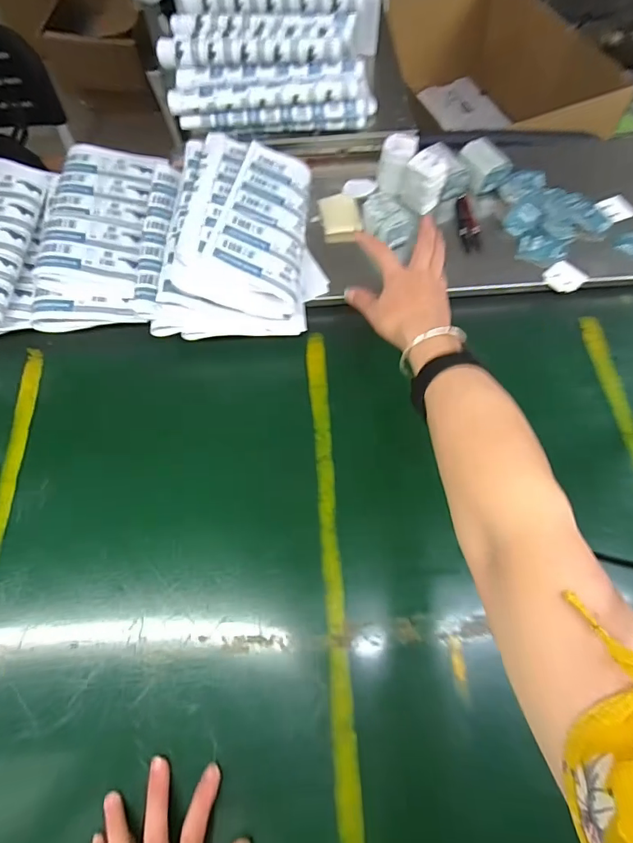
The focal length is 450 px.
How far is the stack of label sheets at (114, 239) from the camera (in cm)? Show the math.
Edges: (107, 149), (68, 331)
Physical span ≈ 23.8 cm
Span in the image = √((107 − 68)² + (331 − 149)²) = 186 px
Distance from the camera = focal length × physical span / span in the image = 450 × 23.8 / 186 = 57.6 cm
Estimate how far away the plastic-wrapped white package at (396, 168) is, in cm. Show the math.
Edges: (408, 131), (381, 192)
Physical span ≈ 9.0 cm
Span in the image = √((408 − 381)² + (192 − 131)²) = 67 px
Distance from the camera = focal length × physical span / span in the image = 450 × 9.0 / 67 = 60.4 cm
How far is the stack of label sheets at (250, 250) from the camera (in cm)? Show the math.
Edges: (215, 133), (215, 337)
Physical span ≈ 24.9 cm
Span in the image = 337 − 133 = 204 px
Distance from the camera = focal length × physical span / span in the image = 450 × 24.9 / 204 = 54.9 cm
